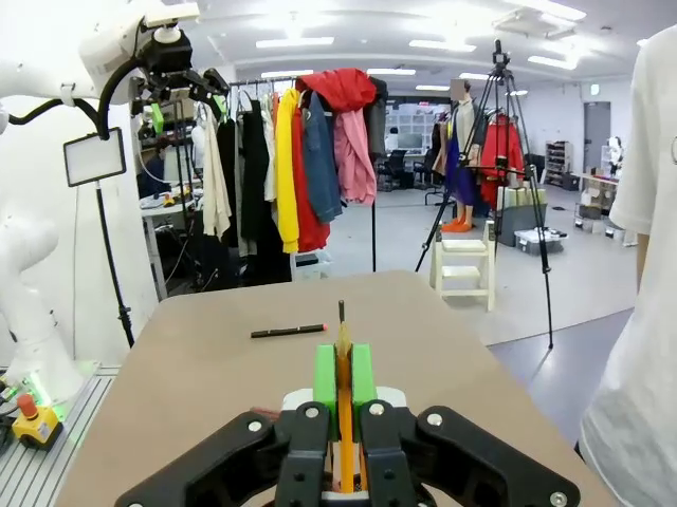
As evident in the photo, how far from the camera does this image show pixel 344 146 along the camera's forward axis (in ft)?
6.250

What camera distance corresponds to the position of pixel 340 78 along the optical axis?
5.798 ft

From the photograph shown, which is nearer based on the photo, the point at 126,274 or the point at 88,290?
the point at 88,290

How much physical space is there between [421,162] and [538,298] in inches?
144.87

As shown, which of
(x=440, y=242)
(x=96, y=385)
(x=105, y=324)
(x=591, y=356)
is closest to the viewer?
(x=96, y=385)

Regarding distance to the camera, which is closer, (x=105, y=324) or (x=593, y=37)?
(x=105, y=324)

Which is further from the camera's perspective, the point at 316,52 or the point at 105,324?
the point at 316,52

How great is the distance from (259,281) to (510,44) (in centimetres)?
511.0

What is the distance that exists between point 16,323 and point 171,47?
605 millimetres

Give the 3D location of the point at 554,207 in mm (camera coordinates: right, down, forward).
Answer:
(3434, -911, 5408)

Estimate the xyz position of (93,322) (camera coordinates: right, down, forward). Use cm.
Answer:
(-112.4, 26.6, 150.2)

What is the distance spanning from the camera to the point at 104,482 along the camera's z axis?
0.339m

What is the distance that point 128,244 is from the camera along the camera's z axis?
1671mm

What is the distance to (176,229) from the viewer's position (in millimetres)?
3482

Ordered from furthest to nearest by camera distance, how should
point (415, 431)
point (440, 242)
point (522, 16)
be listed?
point (522, 16) → point (440, 242) → point (415, 431)

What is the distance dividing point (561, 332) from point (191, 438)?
2.533 metres

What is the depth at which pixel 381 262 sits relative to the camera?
3.740 m

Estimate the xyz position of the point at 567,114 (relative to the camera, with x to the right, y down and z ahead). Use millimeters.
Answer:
(4143, -2724, 5731)

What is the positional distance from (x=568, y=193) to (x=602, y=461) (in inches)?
277.36

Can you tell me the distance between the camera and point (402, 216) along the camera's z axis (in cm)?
555.4

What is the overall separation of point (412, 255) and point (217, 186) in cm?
246.8

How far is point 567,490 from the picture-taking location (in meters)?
0.072

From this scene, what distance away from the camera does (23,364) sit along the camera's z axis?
0.592 meters
